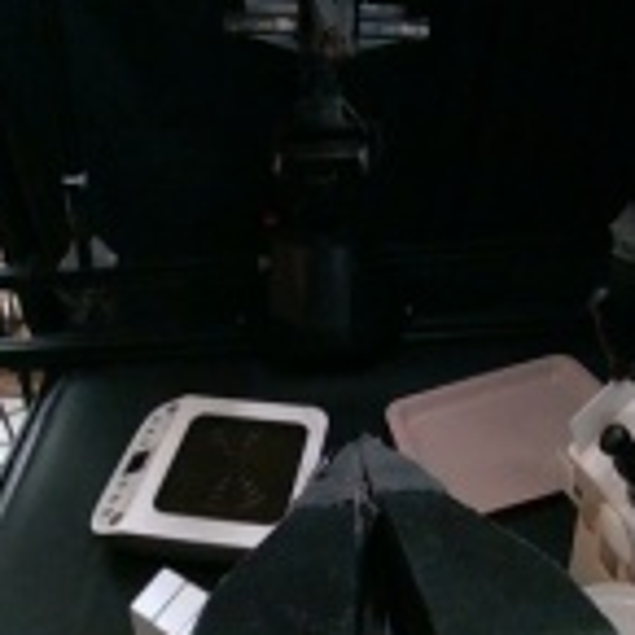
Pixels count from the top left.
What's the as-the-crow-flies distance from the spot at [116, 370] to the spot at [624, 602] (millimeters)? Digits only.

586

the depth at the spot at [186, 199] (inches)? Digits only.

32.9

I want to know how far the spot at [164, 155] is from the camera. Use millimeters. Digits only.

816

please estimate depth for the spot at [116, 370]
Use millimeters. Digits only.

812

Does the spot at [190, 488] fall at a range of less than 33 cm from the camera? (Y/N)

N

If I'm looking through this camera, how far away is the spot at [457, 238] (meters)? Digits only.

0.866

